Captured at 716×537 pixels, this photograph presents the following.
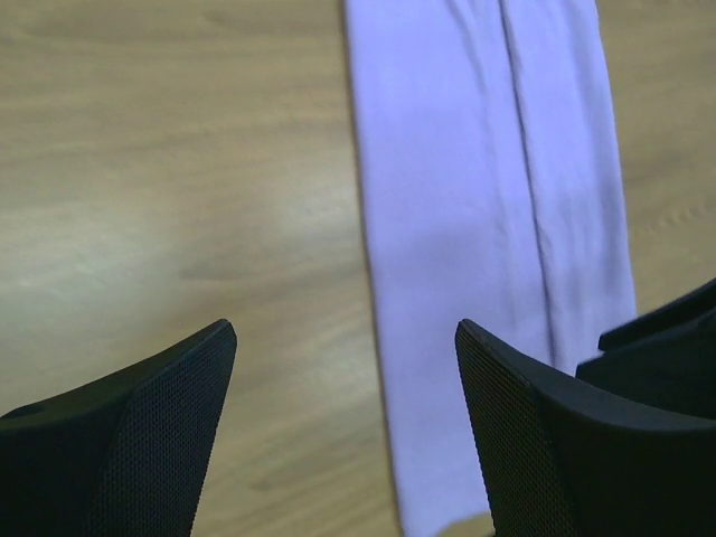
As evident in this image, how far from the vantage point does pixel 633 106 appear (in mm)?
406

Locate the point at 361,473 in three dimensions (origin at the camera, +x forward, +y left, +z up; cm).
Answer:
(29.3, -0.1, -13.4)

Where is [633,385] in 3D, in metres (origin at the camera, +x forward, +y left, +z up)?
(0.230, -0.145, -0.059)

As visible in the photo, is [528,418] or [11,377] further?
[11,377]

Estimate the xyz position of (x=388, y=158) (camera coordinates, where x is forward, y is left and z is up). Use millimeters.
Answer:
(302, -19, 80)

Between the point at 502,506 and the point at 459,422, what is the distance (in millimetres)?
228

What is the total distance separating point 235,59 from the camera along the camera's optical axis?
10.60 inches

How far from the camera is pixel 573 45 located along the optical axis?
376 mm

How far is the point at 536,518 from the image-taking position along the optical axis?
8.3 centimetres

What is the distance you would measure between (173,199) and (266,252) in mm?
61

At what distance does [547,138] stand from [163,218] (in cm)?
29.9

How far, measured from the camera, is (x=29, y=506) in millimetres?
62

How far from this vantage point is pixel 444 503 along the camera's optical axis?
1.032 ft

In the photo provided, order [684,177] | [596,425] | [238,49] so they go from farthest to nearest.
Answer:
[684,177] > [238,49] > [596,425]

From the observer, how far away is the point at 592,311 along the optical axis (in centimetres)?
37.6

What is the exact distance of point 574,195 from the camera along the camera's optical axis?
1.213ft

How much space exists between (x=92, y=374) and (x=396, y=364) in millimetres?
184

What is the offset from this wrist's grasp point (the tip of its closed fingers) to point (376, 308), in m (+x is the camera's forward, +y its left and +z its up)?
(0.151, -0.017, -0.005)

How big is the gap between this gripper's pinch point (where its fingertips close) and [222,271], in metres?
0.139

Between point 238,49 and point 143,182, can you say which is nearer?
point 143,182

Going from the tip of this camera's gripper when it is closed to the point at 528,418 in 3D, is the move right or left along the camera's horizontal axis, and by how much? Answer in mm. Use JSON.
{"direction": "right", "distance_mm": 40}

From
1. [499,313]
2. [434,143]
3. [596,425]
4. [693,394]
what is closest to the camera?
[596,425]

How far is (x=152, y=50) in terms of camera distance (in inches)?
9.91

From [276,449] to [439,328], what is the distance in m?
0.137

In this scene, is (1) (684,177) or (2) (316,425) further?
(1) (684,177)

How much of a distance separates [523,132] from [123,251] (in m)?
0.301

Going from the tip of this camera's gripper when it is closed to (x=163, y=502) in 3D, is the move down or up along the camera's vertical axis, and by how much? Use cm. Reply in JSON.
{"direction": "down", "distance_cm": 3.3}
